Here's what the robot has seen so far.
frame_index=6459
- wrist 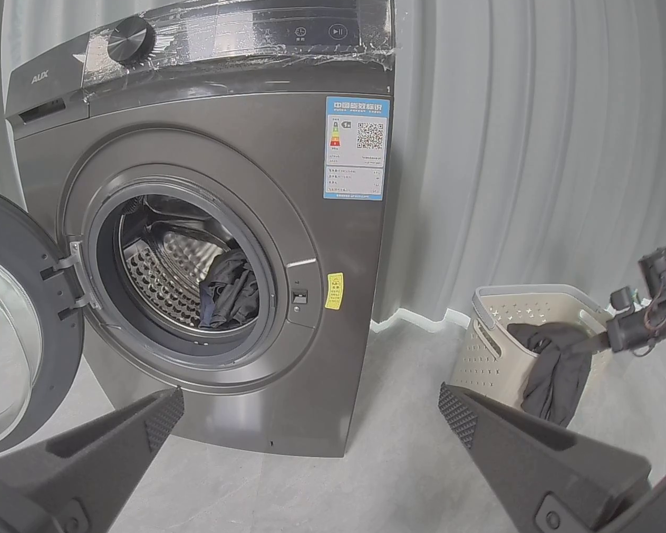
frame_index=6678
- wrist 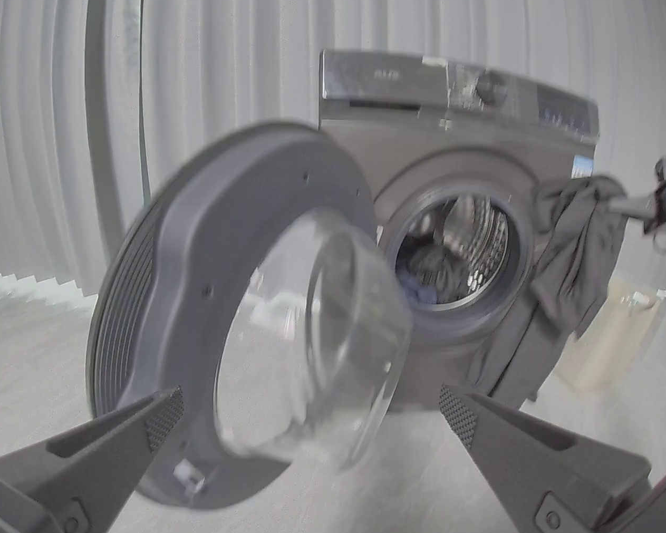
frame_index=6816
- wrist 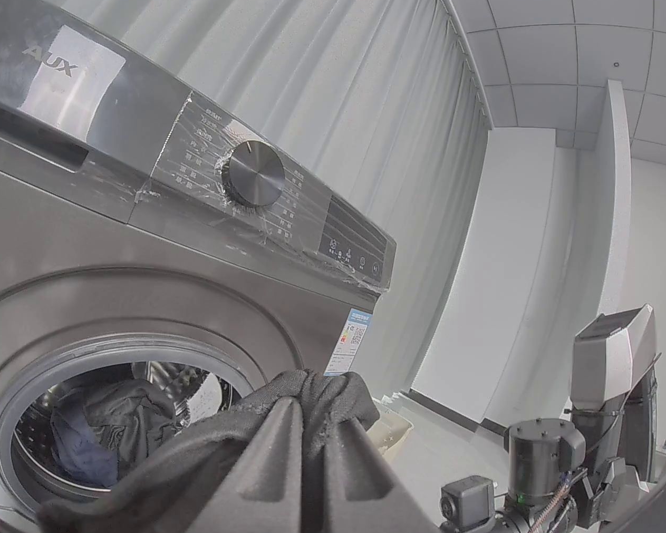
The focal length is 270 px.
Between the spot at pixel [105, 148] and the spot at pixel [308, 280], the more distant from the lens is the spot at pixel [308, 280].
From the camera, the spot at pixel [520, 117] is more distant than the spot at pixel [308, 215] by 2085 mm.
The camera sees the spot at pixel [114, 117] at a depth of 138 mm.
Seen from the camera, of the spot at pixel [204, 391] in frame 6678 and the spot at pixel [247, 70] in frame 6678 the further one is the spot at pixel [247, 70] in frame 6678.
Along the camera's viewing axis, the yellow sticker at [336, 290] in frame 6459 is 353 mm out.
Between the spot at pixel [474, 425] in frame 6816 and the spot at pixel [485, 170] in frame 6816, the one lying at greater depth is the spot at pixel [485, 170] in frame 6816.
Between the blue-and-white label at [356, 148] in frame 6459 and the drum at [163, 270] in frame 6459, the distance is 629 mm.
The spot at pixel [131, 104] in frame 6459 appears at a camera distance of 239 mm.
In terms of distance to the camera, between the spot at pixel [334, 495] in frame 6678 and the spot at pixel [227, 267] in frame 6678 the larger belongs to the spot at pixel [334, 495] in frame 6678.
